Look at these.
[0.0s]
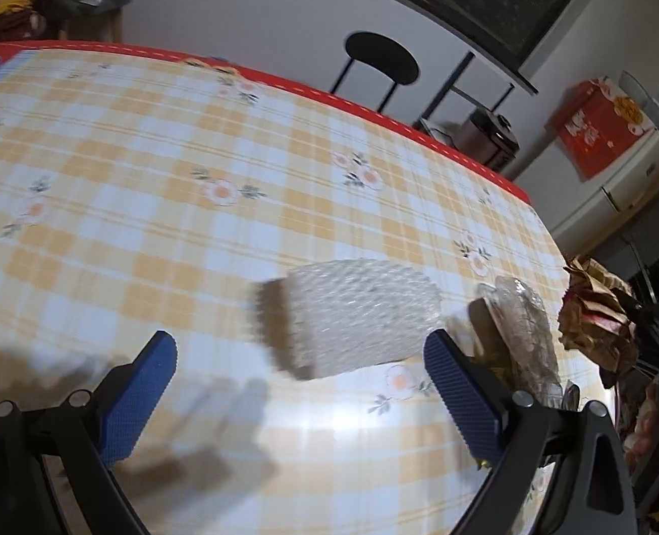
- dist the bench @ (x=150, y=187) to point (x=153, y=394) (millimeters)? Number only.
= 195
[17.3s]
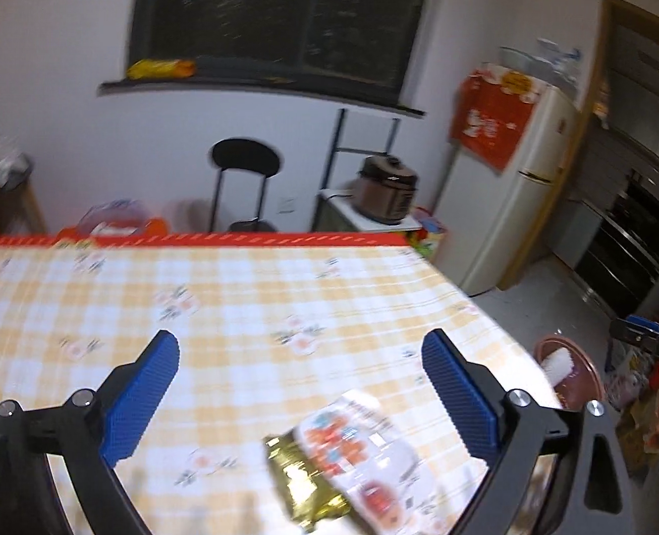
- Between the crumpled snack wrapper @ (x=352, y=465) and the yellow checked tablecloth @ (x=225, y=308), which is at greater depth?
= yellow checked tablecloth
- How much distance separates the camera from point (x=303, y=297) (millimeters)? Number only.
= 481
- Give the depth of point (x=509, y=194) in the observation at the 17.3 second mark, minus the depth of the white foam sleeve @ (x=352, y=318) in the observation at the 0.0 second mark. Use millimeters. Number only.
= 1217
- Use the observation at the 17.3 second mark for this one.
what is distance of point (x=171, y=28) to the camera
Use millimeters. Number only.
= 824
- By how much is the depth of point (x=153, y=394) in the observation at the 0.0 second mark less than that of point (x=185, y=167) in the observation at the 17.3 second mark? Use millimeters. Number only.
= 1058
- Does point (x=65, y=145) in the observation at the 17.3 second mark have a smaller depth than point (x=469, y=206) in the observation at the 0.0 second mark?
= No
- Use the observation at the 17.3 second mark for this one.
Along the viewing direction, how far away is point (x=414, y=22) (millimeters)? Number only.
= 1275
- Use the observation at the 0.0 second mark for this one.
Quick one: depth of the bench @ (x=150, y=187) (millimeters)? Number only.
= 221
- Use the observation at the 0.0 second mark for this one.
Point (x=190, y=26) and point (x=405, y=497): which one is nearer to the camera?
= point (x=405, y=497)
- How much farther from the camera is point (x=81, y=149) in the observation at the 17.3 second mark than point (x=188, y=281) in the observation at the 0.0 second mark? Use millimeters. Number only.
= 649
